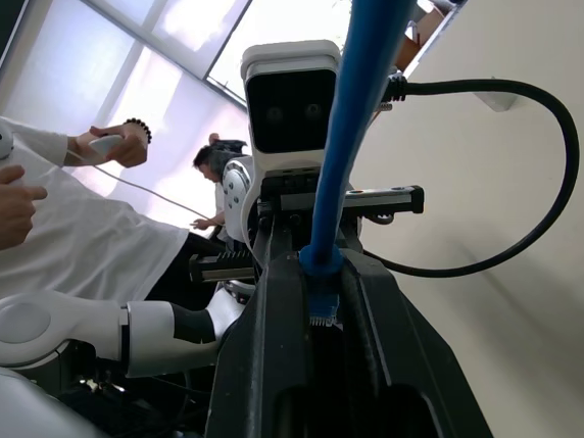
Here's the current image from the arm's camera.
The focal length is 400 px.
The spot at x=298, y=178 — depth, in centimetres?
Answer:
Around 18.9 centimetres.
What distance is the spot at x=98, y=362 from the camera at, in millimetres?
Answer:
Around 318 millimetres.
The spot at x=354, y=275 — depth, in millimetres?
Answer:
Around 79 millimetres.
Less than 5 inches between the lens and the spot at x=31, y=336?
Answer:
No.
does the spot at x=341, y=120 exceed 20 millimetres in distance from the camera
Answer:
Yes.
